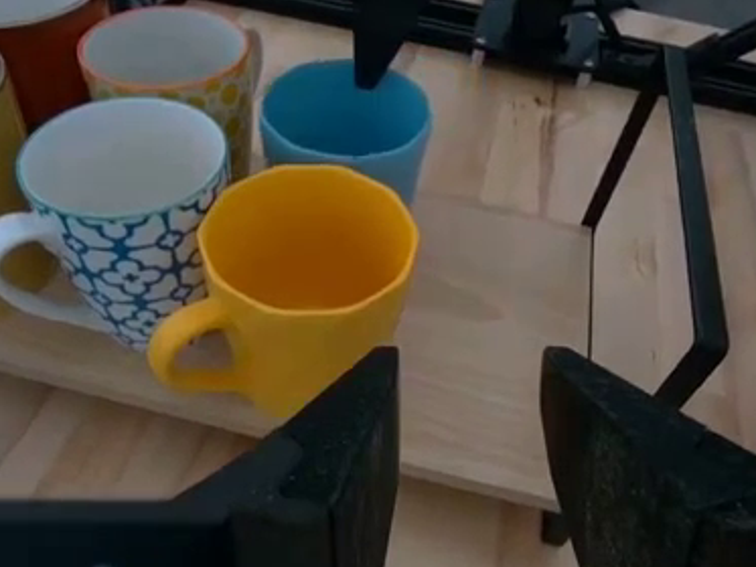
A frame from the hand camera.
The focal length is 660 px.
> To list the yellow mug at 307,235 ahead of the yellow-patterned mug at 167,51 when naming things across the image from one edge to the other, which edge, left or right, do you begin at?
right
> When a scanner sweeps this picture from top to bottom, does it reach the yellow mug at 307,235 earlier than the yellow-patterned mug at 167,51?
no
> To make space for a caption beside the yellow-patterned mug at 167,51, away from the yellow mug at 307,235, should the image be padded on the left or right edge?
left
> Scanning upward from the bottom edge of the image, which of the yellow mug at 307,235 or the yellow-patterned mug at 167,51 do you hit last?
the yellow-patterned mug
